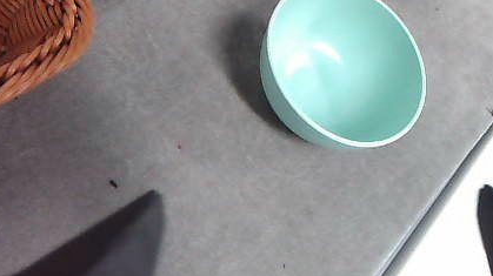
What's the offset between my fingertips and the wicker basket at x=13, y=9, per axis of my own frame?
[A] 6.5 in to the left, 0.1 in up and 6.9 in forward
[B] 6.5 in to the right, 0.1 in up and 6.9 in forward
Answer: A
